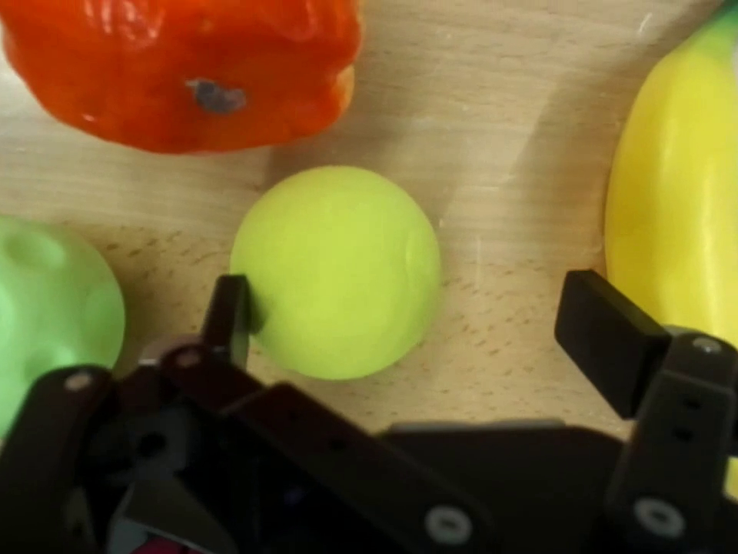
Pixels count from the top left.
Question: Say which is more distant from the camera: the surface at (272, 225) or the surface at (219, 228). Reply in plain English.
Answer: That would be the surface at (219, 228).

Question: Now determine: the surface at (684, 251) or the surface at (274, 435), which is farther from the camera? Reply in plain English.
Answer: The surface at (684, 251).

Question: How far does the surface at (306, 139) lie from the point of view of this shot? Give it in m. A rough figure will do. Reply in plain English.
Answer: Close to 0.18m.

